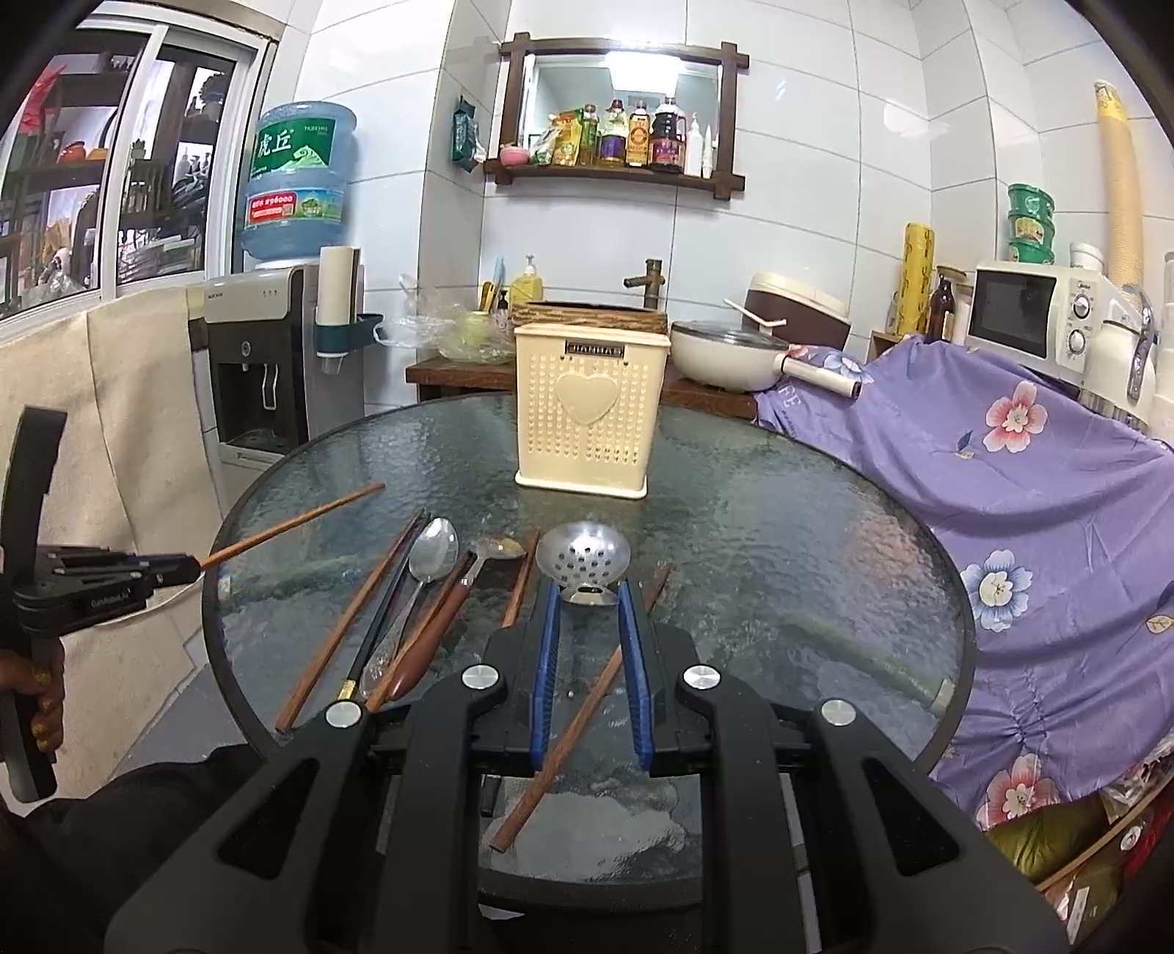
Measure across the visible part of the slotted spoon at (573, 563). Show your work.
True size ≈ 6.6 cm
Opposite edges: (537, 563), (629, 563)
Apparent size = 629 − 537 = 92 px
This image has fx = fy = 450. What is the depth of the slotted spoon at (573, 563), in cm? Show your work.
Depth = focal length × true size ÷ apparent size = 450 × 6.6 ÷ 92 = 32.3 cm
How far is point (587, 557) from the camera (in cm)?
31.6
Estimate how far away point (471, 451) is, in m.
0.543
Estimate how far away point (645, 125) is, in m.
1.015
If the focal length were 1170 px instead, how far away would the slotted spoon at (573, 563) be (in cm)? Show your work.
Depth = focal length × true size ÷ apparent size = 1170 × 6.6 ÷ 92 = 83.9 cm
